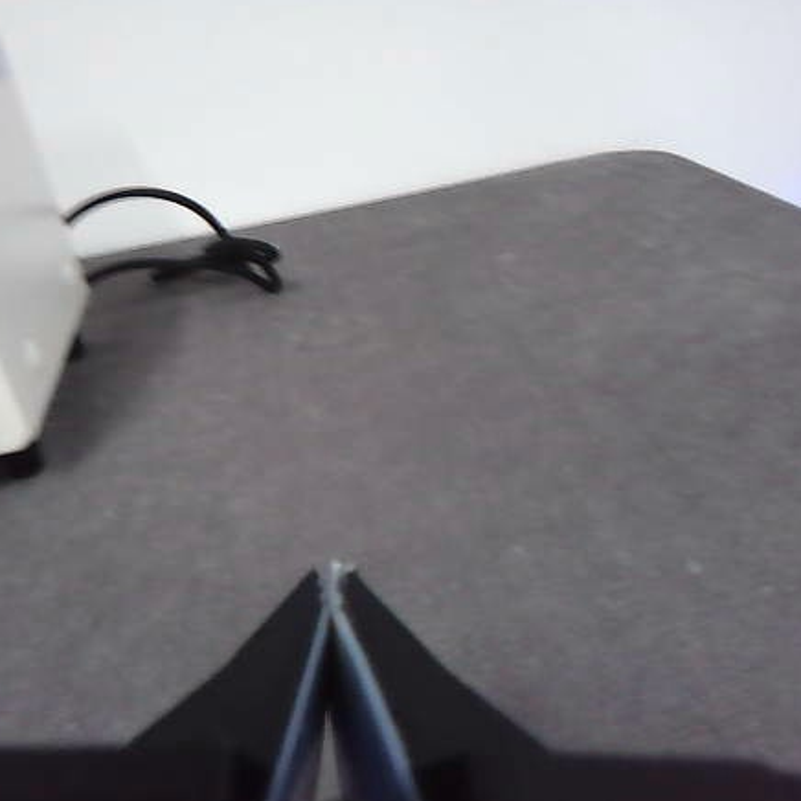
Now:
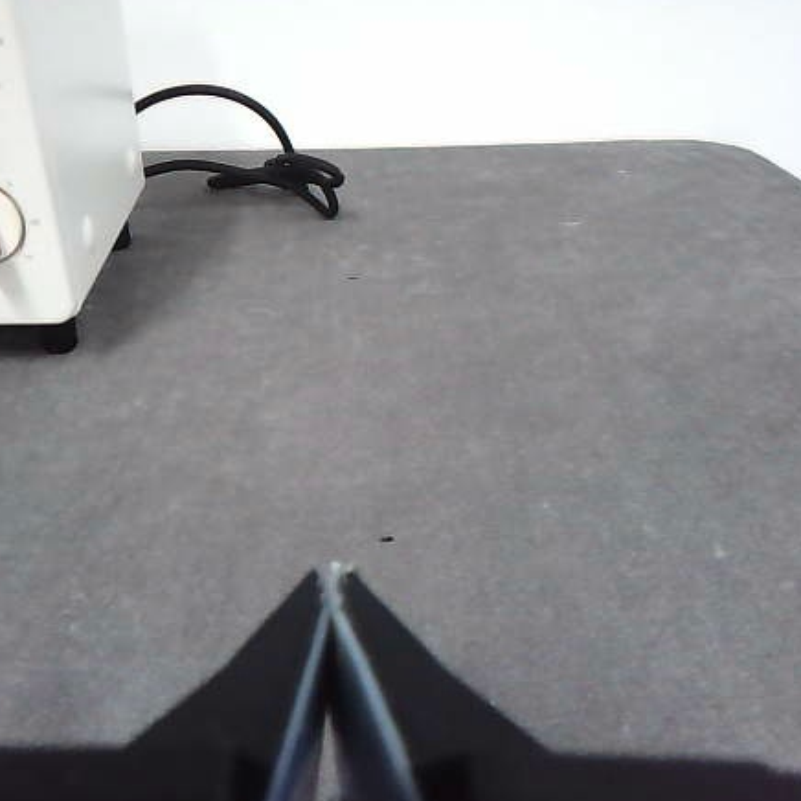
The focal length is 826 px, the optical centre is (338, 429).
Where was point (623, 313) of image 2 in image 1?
[568, 338]
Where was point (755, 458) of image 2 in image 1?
[716, 464]
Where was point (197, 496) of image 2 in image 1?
[176, 602]
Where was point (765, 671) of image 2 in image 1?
[755, 683]
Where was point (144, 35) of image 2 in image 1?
[67, 147]
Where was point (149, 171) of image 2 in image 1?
[93, 277]
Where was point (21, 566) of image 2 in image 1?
[10, 707]
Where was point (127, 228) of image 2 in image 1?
[79, 338]
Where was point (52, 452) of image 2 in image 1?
[28, 581]
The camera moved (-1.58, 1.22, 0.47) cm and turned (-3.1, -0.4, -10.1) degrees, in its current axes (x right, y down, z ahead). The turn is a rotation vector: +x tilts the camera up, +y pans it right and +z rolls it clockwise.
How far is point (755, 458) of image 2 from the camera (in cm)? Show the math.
Match in image 1: (716, 464)
Lens distortion: small
Without the rotation = (716, 464) rotated by (3.1, 0.4, 10.1) degrees = (714, 486)
Shift in x = 714 − 755 = -41 px
Pixels from centre = 714 − 338 = 376 px
Depth = (focal length × move right − pixels from centre × move ahead) ÷ shift = (826 × (-1.58) − 376 × 0.47) ÷ (-41) = (-1305.08 − 176.72) ÷ (-41) = -1481.8 ÷ (-41) = 36.1 cm
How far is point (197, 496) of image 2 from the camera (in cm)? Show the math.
Match in image 1: (176, 602)
Lens distortion: small
Without the rotation = (176, 602) rotated by (3.1, 0.4, 10.1) degrees = (160, 526)
Shift in x = 160 − 197 = -37 px
Pixels from centre = 160 − 338 = -178 px
Depth = (focal length × move right − pixels from centre × move ahead) ÷ shift = (826 × (-1.58) − (-178) × 0.47) ÷ (-37) = (-1305.08 − (-83.66)) ÷ (-37) = -1221.42 ÷ (-37) = 33.0 cm
